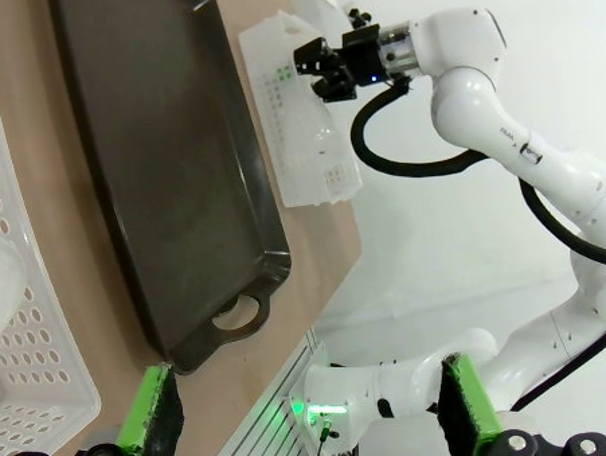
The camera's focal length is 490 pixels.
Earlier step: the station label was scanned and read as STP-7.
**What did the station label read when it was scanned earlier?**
It read STP-7.

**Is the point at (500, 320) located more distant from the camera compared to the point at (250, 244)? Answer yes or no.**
yes

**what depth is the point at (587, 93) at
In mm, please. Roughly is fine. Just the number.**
1402

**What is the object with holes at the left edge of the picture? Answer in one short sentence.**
It is a white plastic basket.

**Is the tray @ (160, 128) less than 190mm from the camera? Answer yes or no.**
no

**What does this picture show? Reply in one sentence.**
A wrist or gripper camera looks over a brown table with a dark tray and white perforated baskets, with a white robot arm and its black gripper on the right.

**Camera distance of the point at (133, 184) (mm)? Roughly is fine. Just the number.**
402

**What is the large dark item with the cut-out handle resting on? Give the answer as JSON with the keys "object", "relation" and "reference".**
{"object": "dark tray", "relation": "on", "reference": "brown table"}

